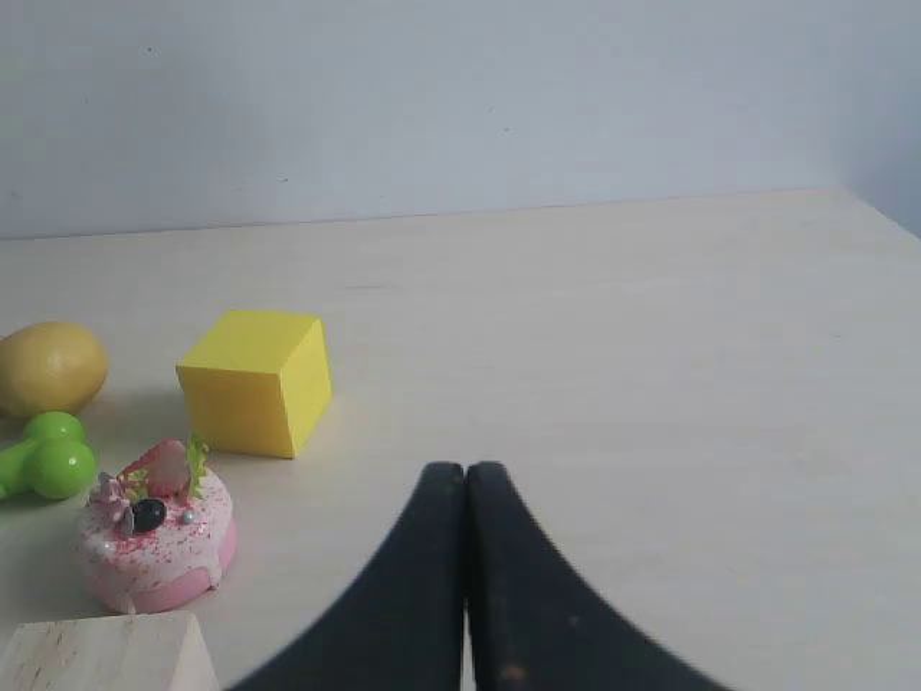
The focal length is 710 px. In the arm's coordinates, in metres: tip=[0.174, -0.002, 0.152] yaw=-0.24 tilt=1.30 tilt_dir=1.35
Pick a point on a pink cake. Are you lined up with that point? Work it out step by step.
Pink cake: at (157, 542)
Going straight down, the gripper lands: below the image
Gap right in the image ~ -0.132 m
Gap up in the image ~ 0.110 m
Image right, in the arm's axes = (cos(yaw), sin(yaw)) = (cos(-0.24), sin(-0.24)) = (0.971, -0.238)
Image up, in the arm's axes = (-sin(yaw), cos(yaw)) = (0.238, 0.971)
Move = gap right * image right + gap up * image up = -0.132 * (0.971, -0.238) + 0.110 * (0.238, 0.971) = (-0.102, 0.138) m
Target = tip + move = (0.174, -0.002) + (-0.102, 0.138) = (0.072, 0.136) m
Distance to move = sqrt((-0.102)**2 + 0.138**2) = 0.172 m
Lined up (within 0.02 m)? 0.172 >= 0.02, so no
